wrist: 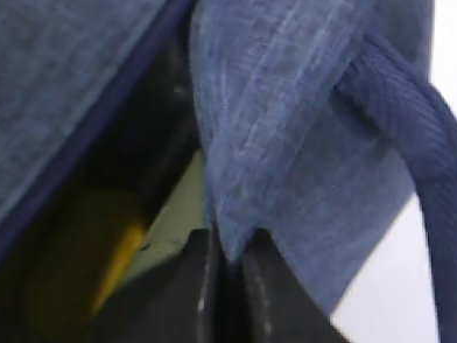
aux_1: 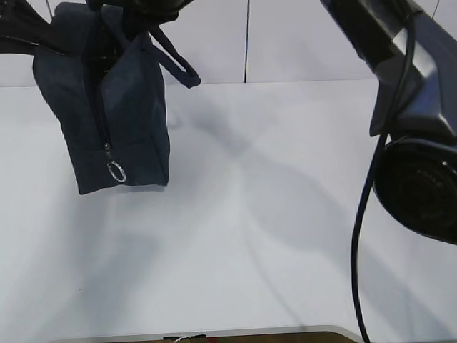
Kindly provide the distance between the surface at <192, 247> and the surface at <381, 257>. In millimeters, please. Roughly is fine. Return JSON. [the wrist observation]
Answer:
{"estimate_mm": 287}
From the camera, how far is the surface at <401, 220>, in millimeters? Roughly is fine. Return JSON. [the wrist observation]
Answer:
{"estimate_mm": 376}
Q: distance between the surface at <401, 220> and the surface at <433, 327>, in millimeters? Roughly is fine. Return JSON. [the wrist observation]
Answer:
{"estimate_mm": 67}
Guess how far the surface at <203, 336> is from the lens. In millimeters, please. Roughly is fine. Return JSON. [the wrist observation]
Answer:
{"estimate_mm": 80}
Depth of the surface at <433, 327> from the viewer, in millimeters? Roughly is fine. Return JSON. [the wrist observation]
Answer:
{"estimate_mm": 354}
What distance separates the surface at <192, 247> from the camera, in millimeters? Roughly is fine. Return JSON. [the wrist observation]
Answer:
{"estimate_mm": 107}
